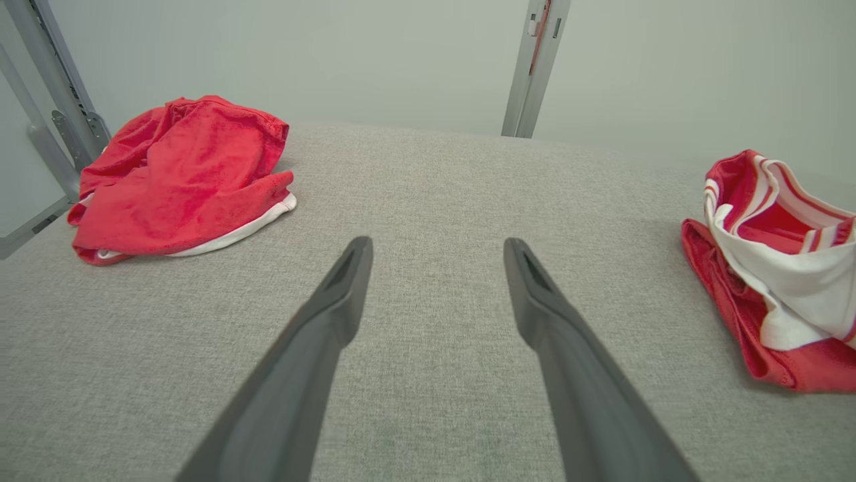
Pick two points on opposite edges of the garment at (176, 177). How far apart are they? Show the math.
Physical size ≈ 17.5 cm
Opposite edges: (81, 188), (274, 166)
Size in pixels = √((274 - 81)² + (188 - 166)²) = 194 px
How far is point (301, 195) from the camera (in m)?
0.296
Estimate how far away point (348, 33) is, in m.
0.645
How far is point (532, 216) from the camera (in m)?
0.291
